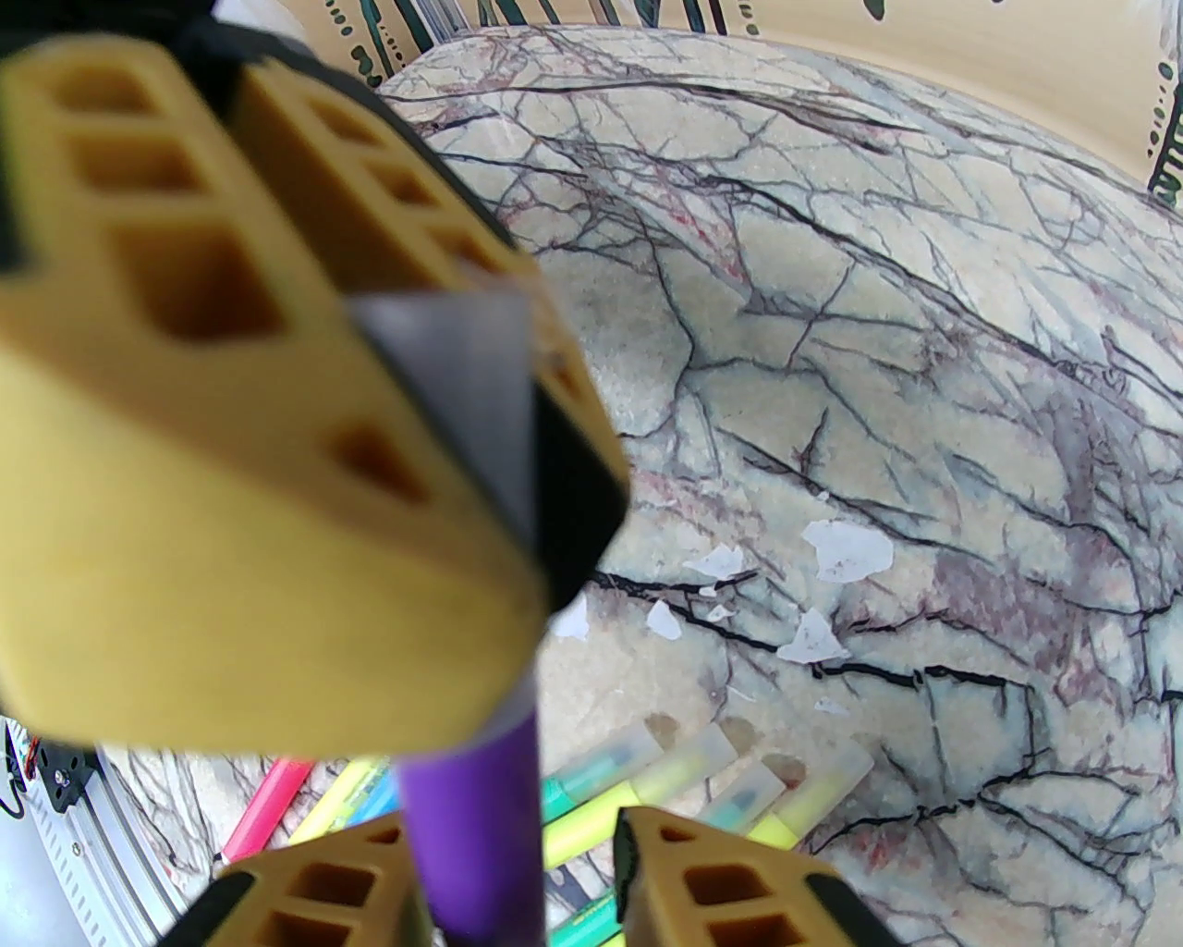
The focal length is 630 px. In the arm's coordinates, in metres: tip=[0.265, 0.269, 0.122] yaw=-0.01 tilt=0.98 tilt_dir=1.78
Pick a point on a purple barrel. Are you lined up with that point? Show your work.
Purple barrel: pixel (471, 832)
Where the gripper would land if lowered straight down: (546, 787)
Gap right in the image ≈ 0.003 m
Gap up in the image ≈ -0.004 m
Image right, in the arm's axes = (cos(yaw), sin(yaw)) = (cos(-0.01), sin(-0.01)) = (1.000, -0.010)
Image up, in the arm's axes = (-sin(yaw), cos(yaw)) = (0.010, 1.000)
Move = gap right · image right + gap up · image up = 0.003 · (1.000, -0.010) + (-0.004) · (0.010, 1.000) = (0.003, -0.004) m
New position = tip + move = (0.265, 0.269) + (0.003, -0.004) = (0.268, 0.265) m
Distance to move = √(0.003² + (-0.004)²) = 0.005 m
Lined up (within 0.02 m)? 0.005 < 0.02, so yes
